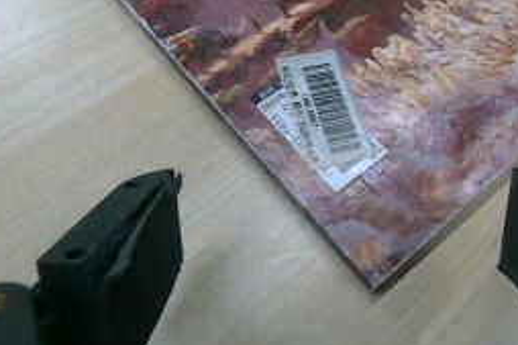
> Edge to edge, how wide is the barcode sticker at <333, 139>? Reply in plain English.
My estimate is 19 mm.
